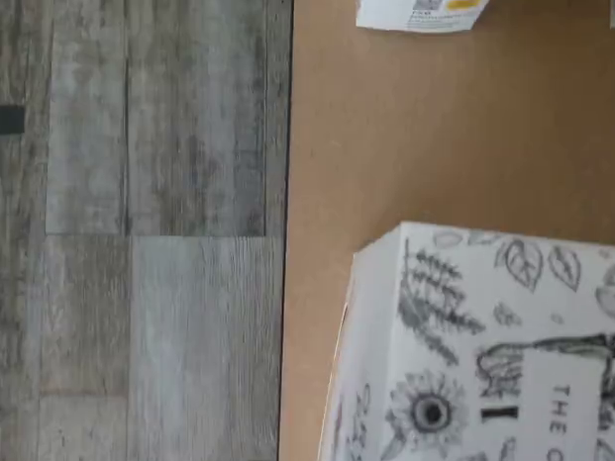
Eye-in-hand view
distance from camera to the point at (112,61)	381 millimeters
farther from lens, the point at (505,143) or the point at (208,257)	The point at (208,257)
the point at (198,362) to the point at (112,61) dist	195 millimeters
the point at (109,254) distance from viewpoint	371 millimeters
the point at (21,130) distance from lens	378 millimeters
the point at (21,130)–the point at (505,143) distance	288 millimeters
